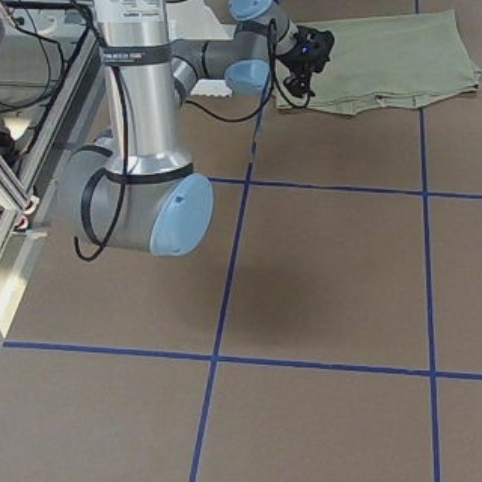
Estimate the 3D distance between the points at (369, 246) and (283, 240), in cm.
18.0
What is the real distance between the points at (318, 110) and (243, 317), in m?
0.564
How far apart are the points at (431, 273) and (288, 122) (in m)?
0.509
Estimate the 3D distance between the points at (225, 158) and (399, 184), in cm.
40.8
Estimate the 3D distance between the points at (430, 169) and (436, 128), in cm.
13.3
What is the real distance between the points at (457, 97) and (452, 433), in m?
0.809
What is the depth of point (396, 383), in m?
0.998
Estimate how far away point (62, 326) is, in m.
1.057
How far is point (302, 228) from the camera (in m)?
1.182
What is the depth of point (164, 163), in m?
0.725
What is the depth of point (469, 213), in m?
1.209
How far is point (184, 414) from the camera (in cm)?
96.4
